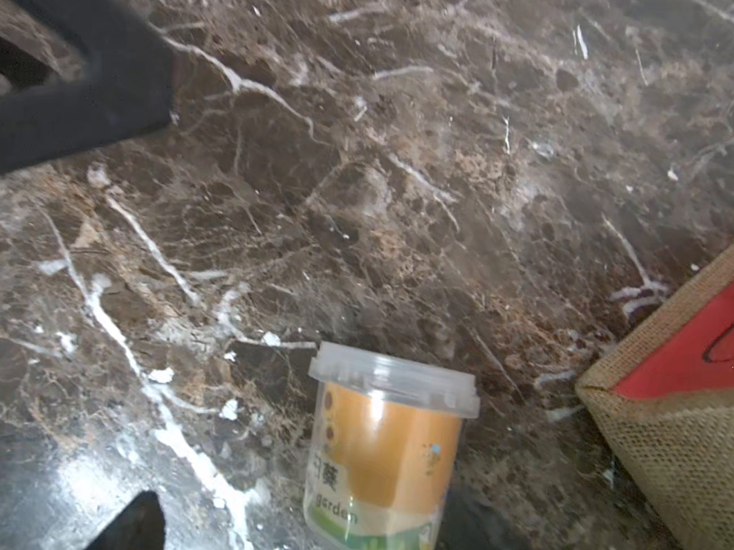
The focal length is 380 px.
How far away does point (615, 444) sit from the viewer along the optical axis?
202mm

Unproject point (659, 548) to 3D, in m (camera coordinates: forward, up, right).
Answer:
(0.201, -0.123, 0.137)

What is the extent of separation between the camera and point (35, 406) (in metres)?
0.161

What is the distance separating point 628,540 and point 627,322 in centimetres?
10.3

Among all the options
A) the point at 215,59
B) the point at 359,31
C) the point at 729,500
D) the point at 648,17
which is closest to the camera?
the point at 729,500

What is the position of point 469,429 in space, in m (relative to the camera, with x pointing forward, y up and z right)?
(0.200, -0.074, 0.050)

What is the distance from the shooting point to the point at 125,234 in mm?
195

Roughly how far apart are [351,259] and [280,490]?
0.118m

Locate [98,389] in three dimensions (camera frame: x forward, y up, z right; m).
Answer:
(0.169, -0.055, -0.137)

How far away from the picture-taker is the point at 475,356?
0.698 ft

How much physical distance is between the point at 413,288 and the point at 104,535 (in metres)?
0.175

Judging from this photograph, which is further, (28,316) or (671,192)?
(671,192)

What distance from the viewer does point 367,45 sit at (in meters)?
0.265

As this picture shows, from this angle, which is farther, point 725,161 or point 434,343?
point 725,161

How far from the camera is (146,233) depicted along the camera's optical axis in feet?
0.648

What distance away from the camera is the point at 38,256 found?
0.597 ft

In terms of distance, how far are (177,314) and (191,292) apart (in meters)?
0.013

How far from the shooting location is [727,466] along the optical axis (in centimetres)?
16.3

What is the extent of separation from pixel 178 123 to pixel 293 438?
188 mm

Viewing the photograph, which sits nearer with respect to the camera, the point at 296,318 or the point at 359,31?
the point at 296,318

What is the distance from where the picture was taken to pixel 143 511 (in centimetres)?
7.5

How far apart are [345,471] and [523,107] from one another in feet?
0.787

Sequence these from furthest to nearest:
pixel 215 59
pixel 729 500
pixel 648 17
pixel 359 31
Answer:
pixel 648 17 → pixel 359 31 → pixel 215 59 → pixel 729 500
